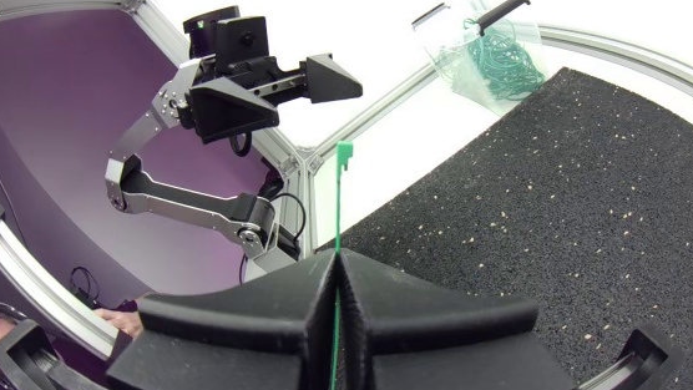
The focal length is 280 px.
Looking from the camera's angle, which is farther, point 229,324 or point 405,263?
point 405,263

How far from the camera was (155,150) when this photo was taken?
178.1cm

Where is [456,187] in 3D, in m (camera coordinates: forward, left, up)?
(0.390, -0.160, 0.010)

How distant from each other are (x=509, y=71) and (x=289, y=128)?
591 mm

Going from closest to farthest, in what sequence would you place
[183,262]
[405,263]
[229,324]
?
[229,324], [405,263], [183,262]

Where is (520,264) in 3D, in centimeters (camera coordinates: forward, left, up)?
(25.1, -18.2, -7.5)

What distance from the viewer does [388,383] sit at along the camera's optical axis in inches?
1.30

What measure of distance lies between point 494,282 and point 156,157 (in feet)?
7.237

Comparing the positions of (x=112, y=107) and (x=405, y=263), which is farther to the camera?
(x=112, y=107)

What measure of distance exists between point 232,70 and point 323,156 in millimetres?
573

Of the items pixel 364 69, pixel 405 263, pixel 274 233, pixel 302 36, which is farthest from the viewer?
pixel 364 69

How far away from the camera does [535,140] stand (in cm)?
33.6

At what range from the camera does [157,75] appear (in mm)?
2129

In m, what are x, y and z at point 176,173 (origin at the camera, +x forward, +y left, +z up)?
(1.887, 1.299, 0.148)

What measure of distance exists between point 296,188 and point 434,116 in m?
0.376

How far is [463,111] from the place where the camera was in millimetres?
521

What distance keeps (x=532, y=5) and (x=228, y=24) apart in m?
0.667

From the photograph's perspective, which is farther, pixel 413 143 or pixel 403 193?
pixel 413 143

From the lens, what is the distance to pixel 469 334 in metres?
0.039

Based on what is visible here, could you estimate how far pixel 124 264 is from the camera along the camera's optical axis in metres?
1.060

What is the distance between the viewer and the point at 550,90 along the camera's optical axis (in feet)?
1.196

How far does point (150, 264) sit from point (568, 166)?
1.670 m

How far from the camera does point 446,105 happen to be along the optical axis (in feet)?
1.898
